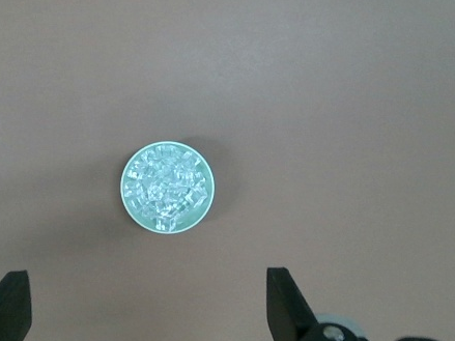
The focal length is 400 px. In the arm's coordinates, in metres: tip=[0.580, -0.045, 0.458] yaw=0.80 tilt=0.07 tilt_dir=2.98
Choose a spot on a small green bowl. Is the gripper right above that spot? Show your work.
Small green bowl: at (195, 217)
Where the gripper would land: (178, 154)
Error right in the image ≈ 0.023 m
Error up in the image ≈ -0.089 m
Image right, in the arm's axes = (cos(yaw), sin(yaw)) = (cos(0.80), sin(0.80)) = (0.697, 0.717)
Image up, in the arm's axes = (-sin(yaw), cos(yaw)) = (-0.717, 0.697)
Move = error right · image right + error up · image up = 0.023 · (0.697, 0.717) + (-0.089) · (-0.717, 0.697) = (0.080, -0.046) m
New position = tip + move = (0.580, -0.045) + (0.080, -0.046) = (0.660, -0.091) m
Distance to move = √(0.080² + (-0.046)²) = 0.092 m
Lined up (within 0.02 m)? 0.092 ≥ 0.02, so no
